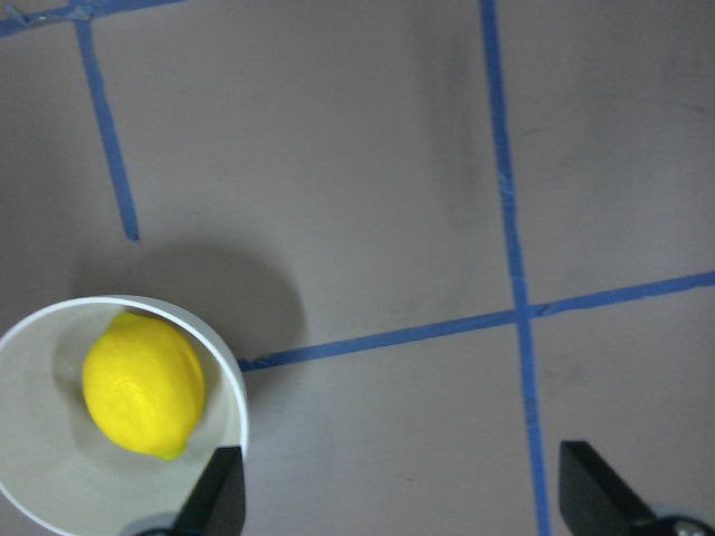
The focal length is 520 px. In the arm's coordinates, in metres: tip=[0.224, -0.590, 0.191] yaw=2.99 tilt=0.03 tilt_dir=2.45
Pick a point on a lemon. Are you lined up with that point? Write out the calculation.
Lemon: at (142, 376)
Going straight down, the gripper lands at: (370, 317)
Gap right in the picture ≈ -0.132 m
Gap up in the picture ≈ -0.018 m
Picture right, in the arm's axes = (cos(yaw), sin(yaw)) = (cos(2.99), sin(2.99)) = (-0.989, 0.151)
Picture up, in the arm's axes = (-sin(yaw), cos(yaw)) = (-0.151, -0.989)
Move = gap right × picture right + gap up × picture up = -0.132 × (-0.989, 0.151) + (-0.018) × (-0.151, -0.989) = (0.133, -0.002) m
New position = tip + move = (0.224, -0.590) + (0.133, -0.002) = (0.357, -0.592) m
Distance to move = √(0.133² + (-0.002)²) = 0.133 m
Lined up (within 0.02 m)? 0.133 ≥ 0.02, so no
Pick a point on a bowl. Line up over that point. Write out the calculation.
Bowl: at (83, 486)
Going straight down, the gripper lands at: (370, 317)
Gap right in the picture ≈ -0.185 m
Gap up in the picture ≈ -0.096 m
Picture right, in the arm's axes = (cos(yaw), sin(yaw)) = (cos(2.99), sin(2.99)) = (-0.989, 0.151)
Picture up, in the arm's axes = (-sin(yaw), cos(yaw)) = (-0.151, -0.989)
Move = gap right × picture right + gap up × picture up = -0.185 × (-0.989, 0.151) + (-0.096) × (-0.151, -0.989) = (0.197, 0.067) m
New position = tip + move = (0.224, -0.590) + (0.197, 0.067) = (0.421, -0.523) m
Distance to move = √(0.197² + 0.067²) = 0.208 m
Lined up already (within 0.02 m)? 0.208 ≥ 0.02, so no
